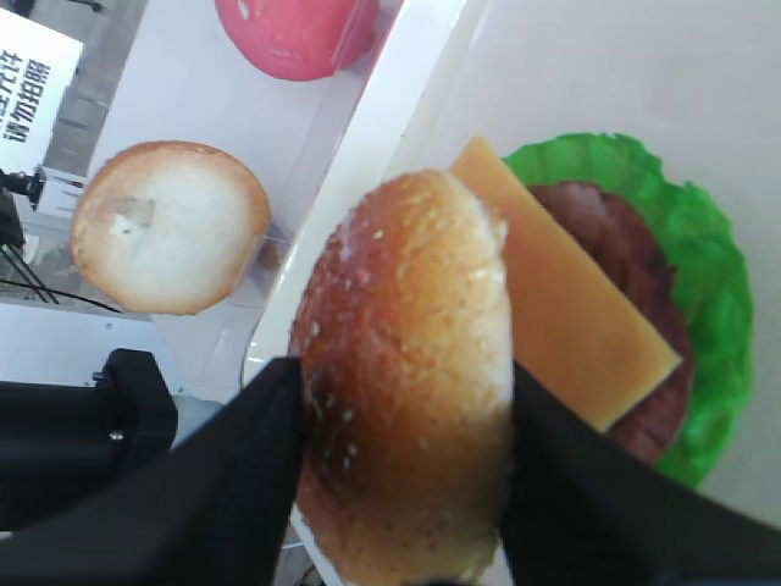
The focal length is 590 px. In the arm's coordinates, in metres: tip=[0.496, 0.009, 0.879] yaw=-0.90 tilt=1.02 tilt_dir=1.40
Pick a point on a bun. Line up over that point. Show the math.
Bun: pixel (403, 338)
Going straight down, the gripper lands at: (391, 396)
Gap right in the image ≈ 0.020 m
Gap up in the image ≈ 0.006 m
Image right, in the arm's axes = (cos(yaw), sin(yaw)) = (cos(-0.90), sin(-0.90)) = (0.622, -0.783)
Image up, in the arm's axes = (-sin(yaw), cos(yaw)) = (0.783, 0.622)
Move = gap right × image right + gap up × image up = 0.020 × (0.622, -0.783) + 0.006 × (0.783, 0.622) = (0.017, -0.012) m
New position = tip + move = (0.496, 0.009) + (0.017, -0.012) = (0.513, -0.003) m
Length of the move = √(0.017² + (-0.012)²) = 0.021 m
Lined up before the move (within 0.02 m)? 0.021 ≥ 0.02, so no
